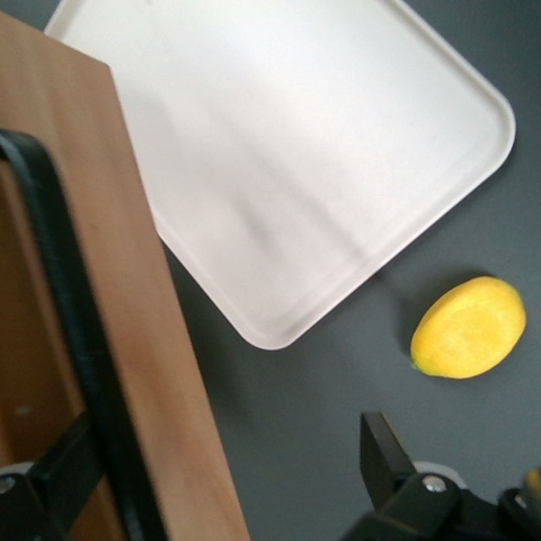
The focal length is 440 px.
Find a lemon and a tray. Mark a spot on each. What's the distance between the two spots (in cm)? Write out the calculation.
Lemon: pixel (471, 327), depth ≈ 29.1 cm
Tray: pixel (307, 134), depth ≈ 35.0 cm
Gap in the image plane ≈ 18.1 cm
Depth gap = 35.0 - 29.1 = 5.9 cm
Straight-line distance = √(gap in the image plane² + depth gap²) = √(18.1² + 5.9²) = 19.0 cm
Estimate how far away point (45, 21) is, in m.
0.431
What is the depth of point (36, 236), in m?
0.131
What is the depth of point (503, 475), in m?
0.335
